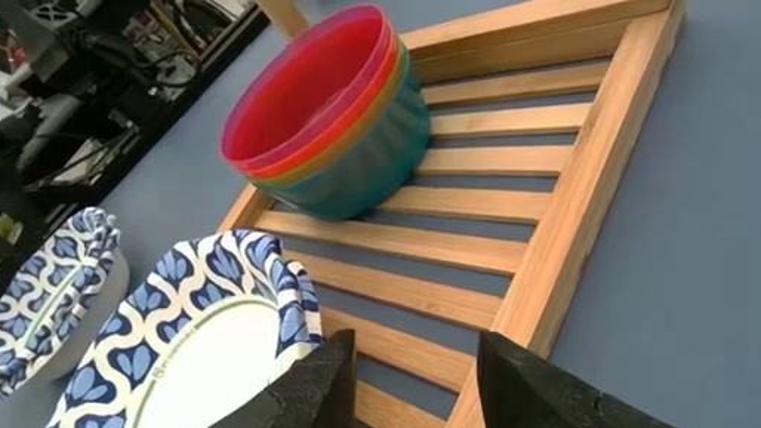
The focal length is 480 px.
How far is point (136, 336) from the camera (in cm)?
28.0
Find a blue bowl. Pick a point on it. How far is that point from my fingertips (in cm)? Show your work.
Where the fingertips would meet: at (422, 351), depth ≈ 10.9 cm
Blue bowl: at (333, 194), depth ≈ 26.5 cm
Forward = object depth - fingertip depth = 26.5 - 10.9 = 15.6 cm
Right of the fingertips ≈ -3.4 cm
Down from the fingertips ≈ -5.9 cm
Distance = √(forward² + right² + down²) = √(15.6² + (-3.4)² + (-5.9)²) = 17.0 cm
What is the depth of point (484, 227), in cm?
22.9
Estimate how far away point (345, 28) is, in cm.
28.7
